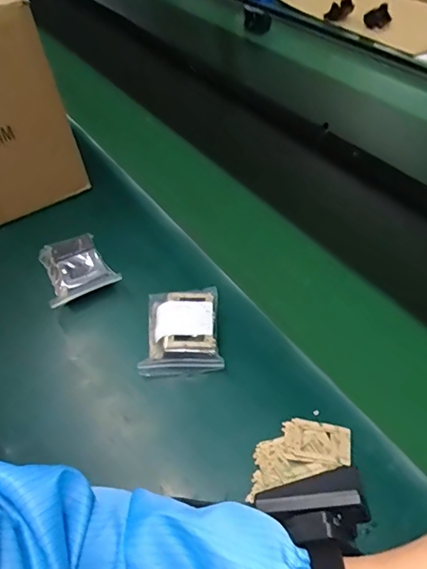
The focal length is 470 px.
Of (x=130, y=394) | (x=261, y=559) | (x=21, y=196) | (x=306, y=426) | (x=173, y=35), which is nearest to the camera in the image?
(x=261, y=559)

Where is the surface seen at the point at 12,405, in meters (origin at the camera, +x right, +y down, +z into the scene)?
(-0.227, 0.138, 0.525)

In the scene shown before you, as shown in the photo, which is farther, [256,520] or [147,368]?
[147,368]

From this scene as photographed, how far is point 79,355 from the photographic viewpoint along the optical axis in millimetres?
535

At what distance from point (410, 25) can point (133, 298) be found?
91.4 centimetres

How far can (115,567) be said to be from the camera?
28.2cm

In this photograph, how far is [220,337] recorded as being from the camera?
0.500 meters

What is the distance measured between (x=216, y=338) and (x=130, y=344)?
0.318ft

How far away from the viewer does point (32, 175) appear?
1.164 metres

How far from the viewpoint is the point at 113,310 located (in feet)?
1.839

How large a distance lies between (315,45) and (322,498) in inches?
35.27

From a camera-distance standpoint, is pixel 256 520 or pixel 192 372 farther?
pixel 192 372

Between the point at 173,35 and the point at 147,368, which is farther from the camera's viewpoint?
the point at 173,35

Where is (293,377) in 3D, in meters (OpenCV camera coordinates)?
(0.080, 0.095, 0.468)

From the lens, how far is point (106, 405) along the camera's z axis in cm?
47.9

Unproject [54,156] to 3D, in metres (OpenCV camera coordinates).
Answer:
(-0.389, -0.309, 1.163)

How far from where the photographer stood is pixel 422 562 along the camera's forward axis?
243mm

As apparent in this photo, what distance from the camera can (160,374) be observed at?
48.6 centimetres

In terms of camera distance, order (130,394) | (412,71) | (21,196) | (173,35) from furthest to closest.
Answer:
(173,35) > (21,196) > (412,71) > (130,394)

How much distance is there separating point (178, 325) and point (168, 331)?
0.013m

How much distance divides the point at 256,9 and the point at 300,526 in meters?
1.155

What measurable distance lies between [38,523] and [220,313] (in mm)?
292

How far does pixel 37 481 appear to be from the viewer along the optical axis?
0.295 metres
